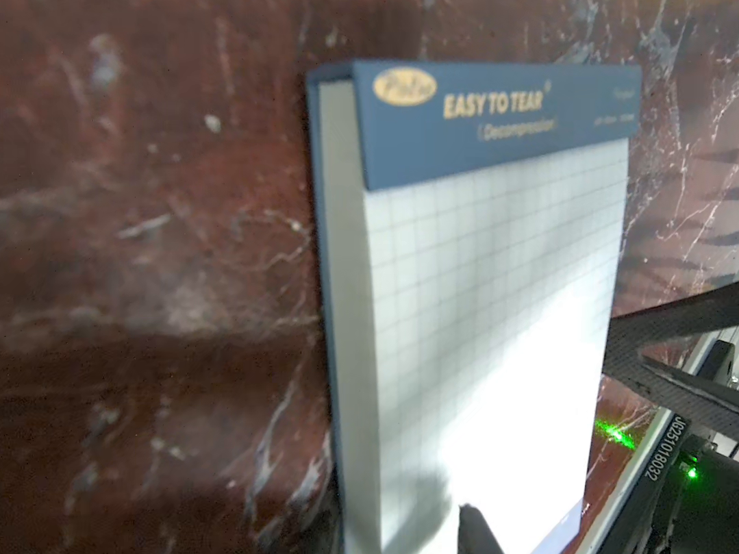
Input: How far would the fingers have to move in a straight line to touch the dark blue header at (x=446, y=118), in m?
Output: 0.076 metres
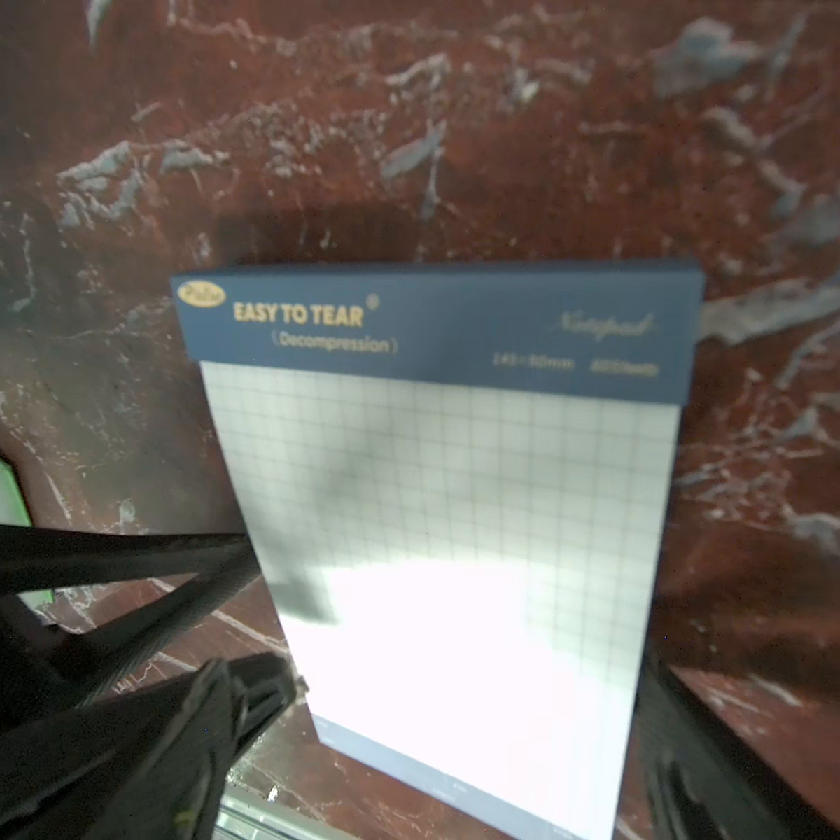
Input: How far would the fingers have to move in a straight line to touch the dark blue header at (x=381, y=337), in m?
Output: 0.065 metres
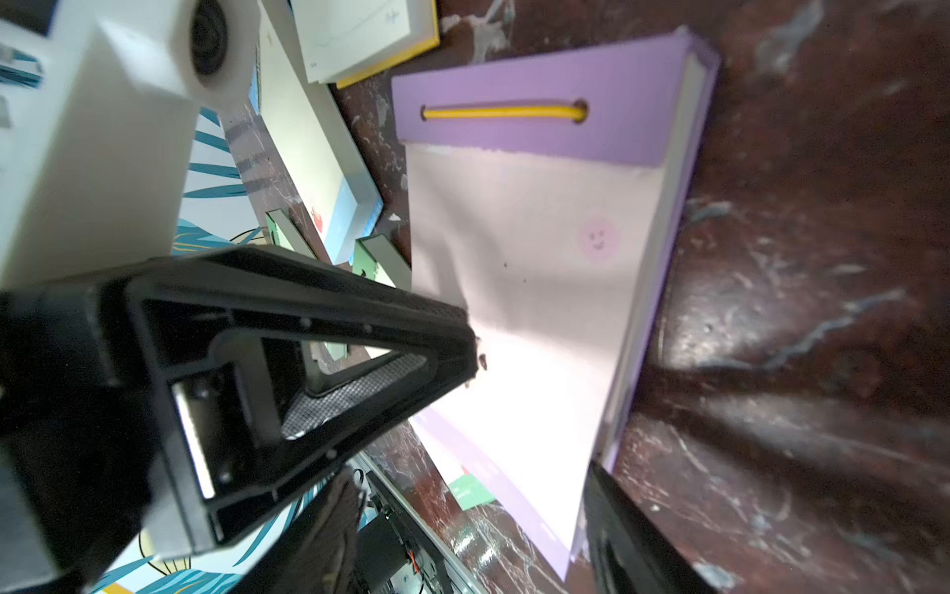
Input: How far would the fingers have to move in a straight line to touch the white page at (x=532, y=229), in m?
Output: 0.068 metres
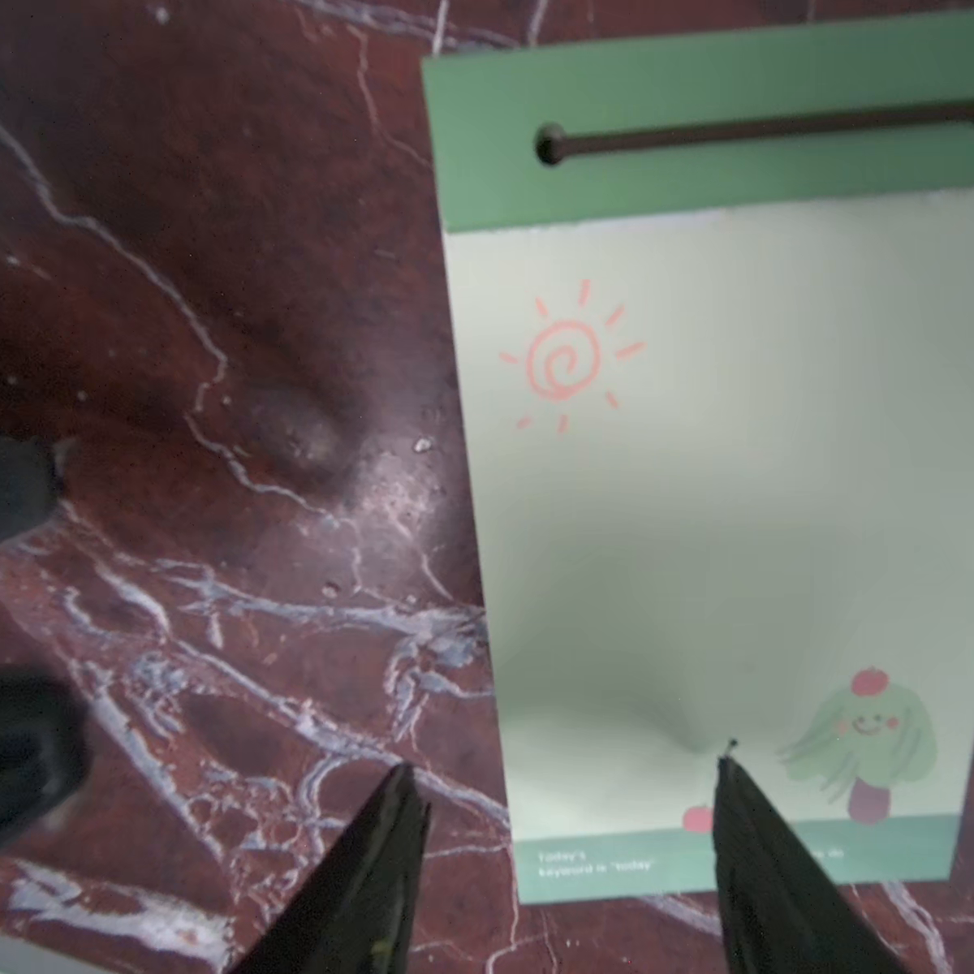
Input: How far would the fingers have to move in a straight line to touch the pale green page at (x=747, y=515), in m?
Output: 0.054 metres
